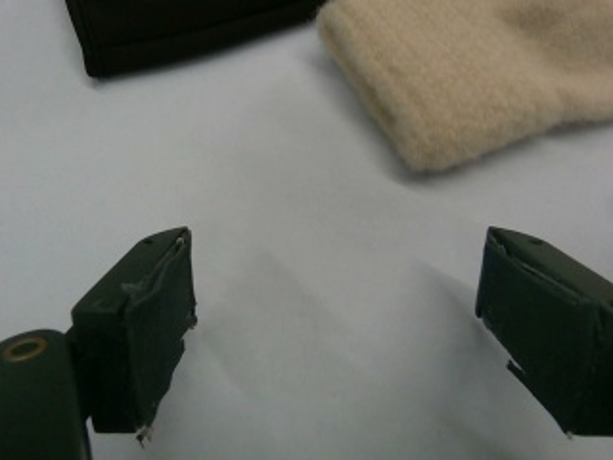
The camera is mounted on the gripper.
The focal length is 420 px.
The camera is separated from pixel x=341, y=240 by five inches.
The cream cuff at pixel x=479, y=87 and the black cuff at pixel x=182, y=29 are four inches apart.
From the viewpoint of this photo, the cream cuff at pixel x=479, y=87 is five inches away.
